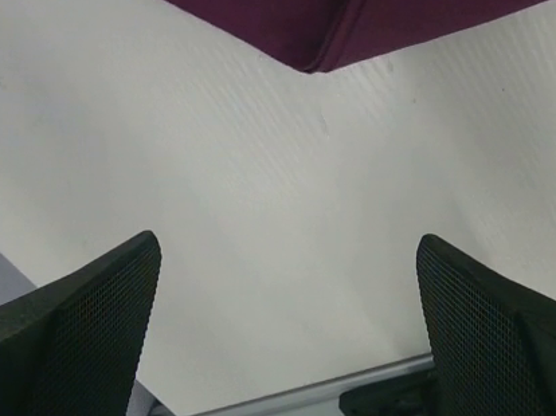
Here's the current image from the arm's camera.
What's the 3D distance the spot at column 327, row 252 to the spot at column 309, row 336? About 8.7 centimetres apart.
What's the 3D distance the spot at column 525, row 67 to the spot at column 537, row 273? About 14.4 centimetres apart.
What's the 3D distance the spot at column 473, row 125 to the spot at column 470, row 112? About 0.8 centimetres apart.
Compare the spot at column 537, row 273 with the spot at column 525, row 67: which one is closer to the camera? I'd say the spot at column 525, row 67.
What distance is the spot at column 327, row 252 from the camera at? It's roughly 35.8 centimetres from the lens.
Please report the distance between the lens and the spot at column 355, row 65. The camera is 27.6 centimetres from the spot at column 355, row 65.
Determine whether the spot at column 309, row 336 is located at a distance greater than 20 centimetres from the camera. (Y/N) Y
